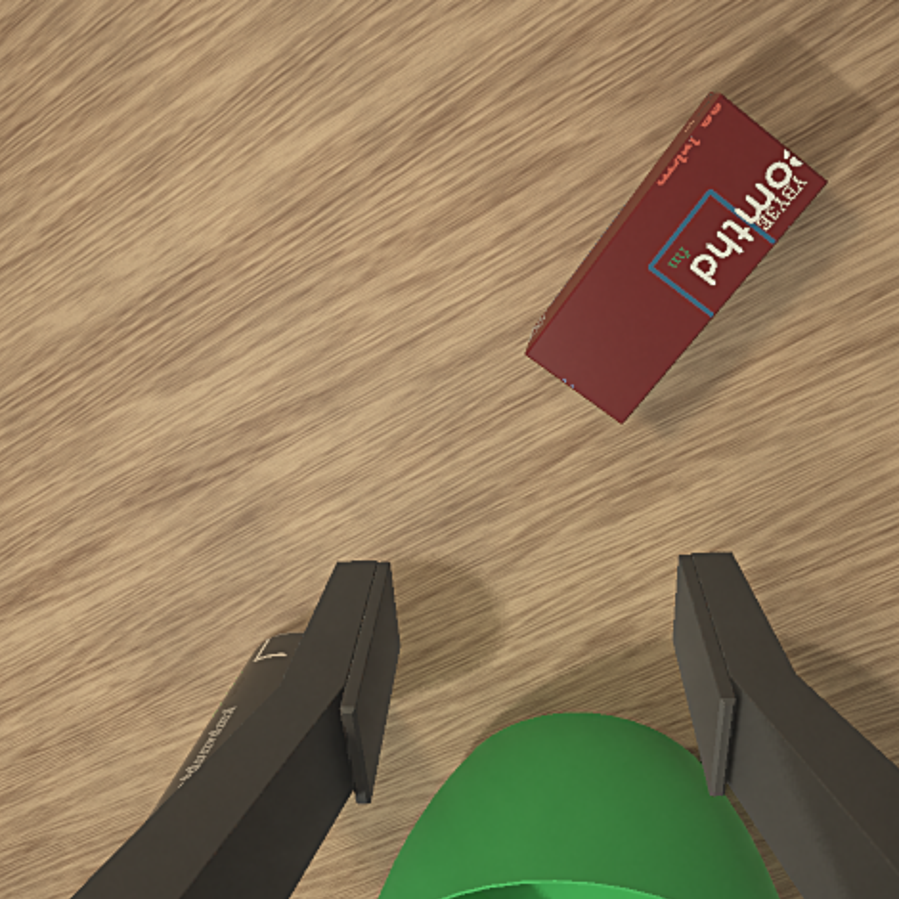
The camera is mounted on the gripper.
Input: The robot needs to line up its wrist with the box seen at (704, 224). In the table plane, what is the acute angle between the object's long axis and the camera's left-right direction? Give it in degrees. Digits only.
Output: 57
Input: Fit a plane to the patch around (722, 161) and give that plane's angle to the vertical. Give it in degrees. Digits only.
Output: 90
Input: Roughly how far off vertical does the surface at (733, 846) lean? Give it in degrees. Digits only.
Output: 9
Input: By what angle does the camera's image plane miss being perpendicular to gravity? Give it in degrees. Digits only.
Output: 26
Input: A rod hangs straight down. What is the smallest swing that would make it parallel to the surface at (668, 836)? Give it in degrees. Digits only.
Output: 4
